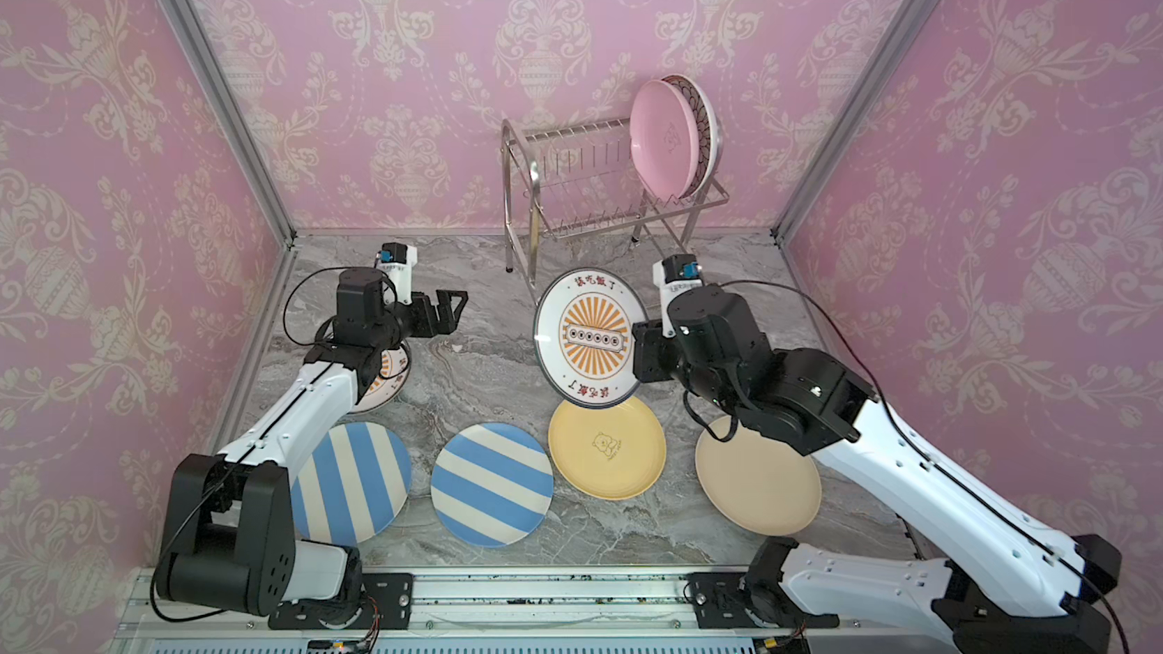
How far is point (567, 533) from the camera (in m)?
0.818
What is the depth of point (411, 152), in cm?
110.2
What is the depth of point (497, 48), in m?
0.931
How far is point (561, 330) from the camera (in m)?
0.785
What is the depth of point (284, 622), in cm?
74.0
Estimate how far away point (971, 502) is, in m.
0.404
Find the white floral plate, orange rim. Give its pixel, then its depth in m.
(708, 121), 0.768 m
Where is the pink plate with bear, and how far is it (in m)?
(654, 123), 0.905 m
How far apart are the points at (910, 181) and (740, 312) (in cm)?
66.7
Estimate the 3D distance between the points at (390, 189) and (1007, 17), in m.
1.077
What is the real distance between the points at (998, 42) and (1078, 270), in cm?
33.9
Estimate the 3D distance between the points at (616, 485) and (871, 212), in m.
0.704
